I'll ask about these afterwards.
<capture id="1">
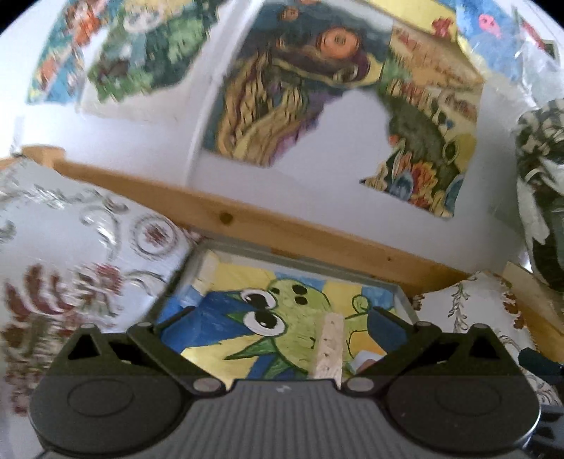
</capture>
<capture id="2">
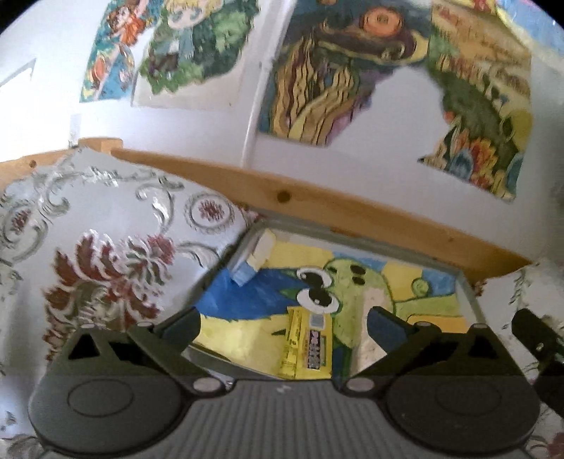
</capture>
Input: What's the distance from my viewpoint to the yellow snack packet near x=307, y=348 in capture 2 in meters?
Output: 0.242 metres
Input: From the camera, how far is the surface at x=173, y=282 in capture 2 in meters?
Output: 0.257 metres
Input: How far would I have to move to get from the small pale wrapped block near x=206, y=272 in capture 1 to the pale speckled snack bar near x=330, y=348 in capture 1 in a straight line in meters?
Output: 0.202 metres
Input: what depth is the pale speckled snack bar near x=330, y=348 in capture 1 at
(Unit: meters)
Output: 0.273 metres
